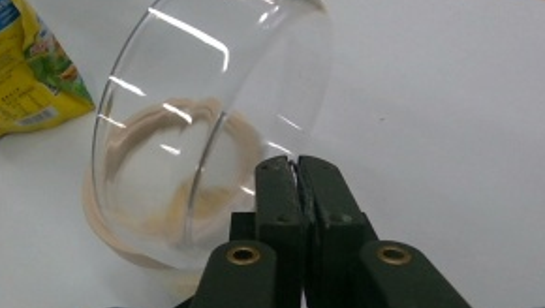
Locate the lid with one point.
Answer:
(211,106)

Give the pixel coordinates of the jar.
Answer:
(109,237)

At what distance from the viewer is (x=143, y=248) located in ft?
0.517

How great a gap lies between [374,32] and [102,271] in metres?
0.269

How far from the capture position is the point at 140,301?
0.779ft

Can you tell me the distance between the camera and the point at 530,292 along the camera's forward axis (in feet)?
0.670

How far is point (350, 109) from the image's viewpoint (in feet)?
0.962

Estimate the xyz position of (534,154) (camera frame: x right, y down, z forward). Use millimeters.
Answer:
(156, 1, 247)

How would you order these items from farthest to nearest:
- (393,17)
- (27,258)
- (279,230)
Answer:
(393,17) > (27,258) > (279,230)

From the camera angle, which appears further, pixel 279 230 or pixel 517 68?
pixel 517 68

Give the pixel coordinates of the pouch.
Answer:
(4, 59)

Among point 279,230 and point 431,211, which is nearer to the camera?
point 279,230

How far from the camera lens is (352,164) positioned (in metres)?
0.266

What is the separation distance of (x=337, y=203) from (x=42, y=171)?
298 millimetres

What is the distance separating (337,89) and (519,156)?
4.97 inches

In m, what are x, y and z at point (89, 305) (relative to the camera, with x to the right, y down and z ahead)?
(-0.112, 0.092, 0.241)

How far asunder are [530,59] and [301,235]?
0.286 m

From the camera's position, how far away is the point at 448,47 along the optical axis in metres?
0.311

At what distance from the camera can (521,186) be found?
23.7 cm

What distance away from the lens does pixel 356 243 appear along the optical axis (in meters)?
0.078
